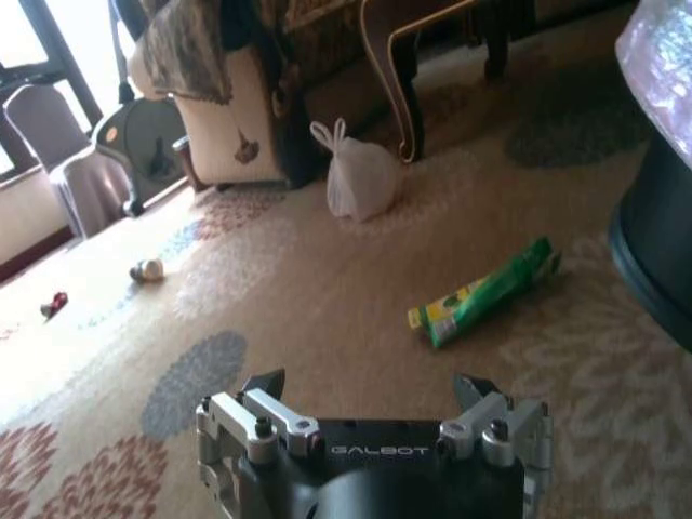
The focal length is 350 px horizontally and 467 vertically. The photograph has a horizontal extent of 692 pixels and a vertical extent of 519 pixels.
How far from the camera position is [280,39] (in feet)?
4.325

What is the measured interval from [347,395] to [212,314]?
544 mm

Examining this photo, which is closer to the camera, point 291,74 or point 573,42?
point 291,74

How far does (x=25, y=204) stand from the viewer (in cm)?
277.6

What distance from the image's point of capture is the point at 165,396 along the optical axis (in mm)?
764

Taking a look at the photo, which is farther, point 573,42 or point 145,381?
point 573,42

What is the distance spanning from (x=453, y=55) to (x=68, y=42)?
10.425 ft

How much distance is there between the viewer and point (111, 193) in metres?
2.673

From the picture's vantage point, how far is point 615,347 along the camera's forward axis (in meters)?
0.450

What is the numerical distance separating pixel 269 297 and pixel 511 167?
669 millimetres

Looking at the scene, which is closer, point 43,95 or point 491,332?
point 491,332

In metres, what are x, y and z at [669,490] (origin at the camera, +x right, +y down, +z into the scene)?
(0.301, 0.160, 0.331)

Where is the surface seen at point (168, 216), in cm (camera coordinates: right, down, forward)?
(-106.6, -20.8, 205.7)

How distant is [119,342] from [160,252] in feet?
1.923

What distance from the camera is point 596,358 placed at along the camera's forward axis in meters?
0.451

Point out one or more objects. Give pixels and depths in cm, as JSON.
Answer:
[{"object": "bottle", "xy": [487, 295], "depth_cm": 54.7}]

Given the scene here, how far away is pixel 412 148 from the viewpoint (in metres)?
1.166

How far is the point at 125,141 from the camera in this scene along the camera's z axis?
2499 mm
